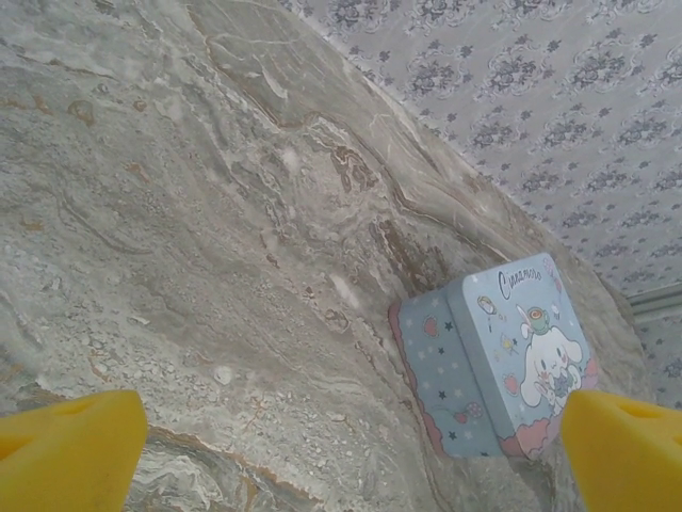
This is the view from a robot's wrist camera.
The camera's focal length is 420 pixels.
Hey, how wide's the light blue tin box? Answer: around 12.6 cm
